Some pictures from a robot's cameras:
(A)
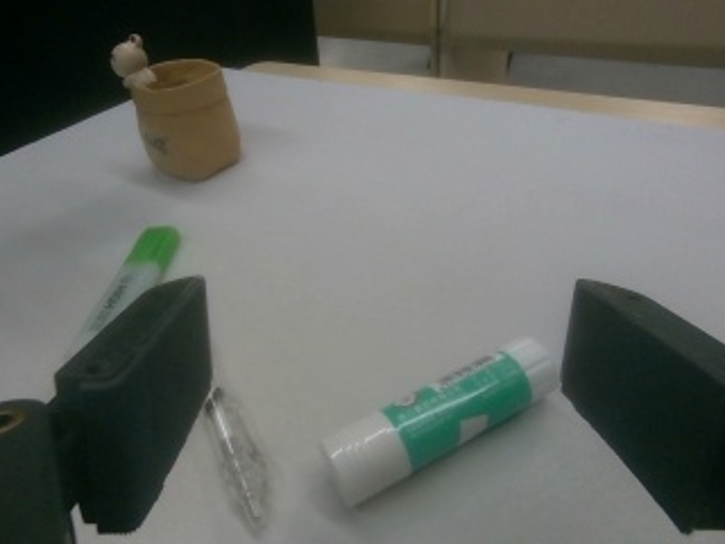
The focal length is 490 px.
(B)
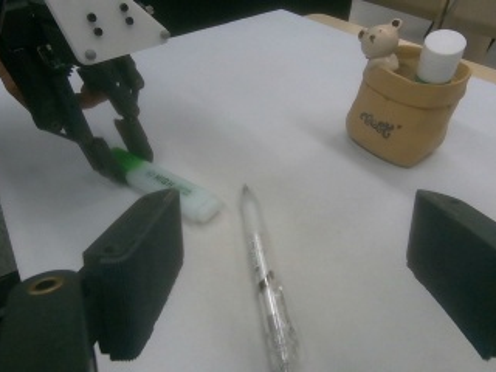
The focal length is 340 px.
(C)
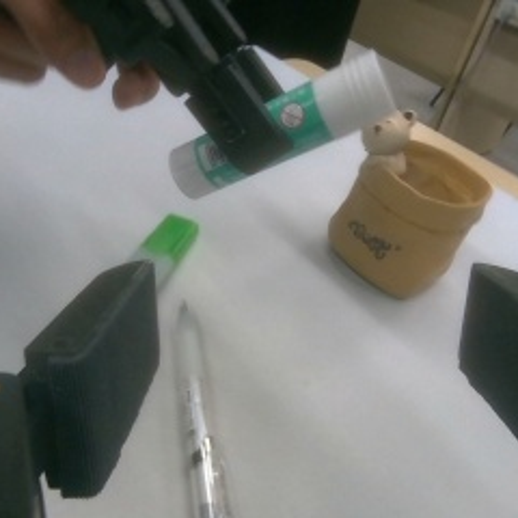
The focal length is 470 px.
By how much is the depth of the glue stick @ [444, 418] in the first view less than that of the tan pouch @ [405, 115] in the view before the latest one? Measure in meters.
0.079 meters.
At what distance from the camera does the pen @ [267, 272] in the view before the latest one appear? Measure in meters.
0.203 meters.
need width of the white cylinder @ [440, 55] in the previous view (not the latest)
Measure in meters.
0.025 meters.
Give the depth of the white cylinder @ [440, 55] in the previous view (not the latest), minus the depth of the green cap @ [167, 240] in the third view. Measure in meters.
-0.068 meters.
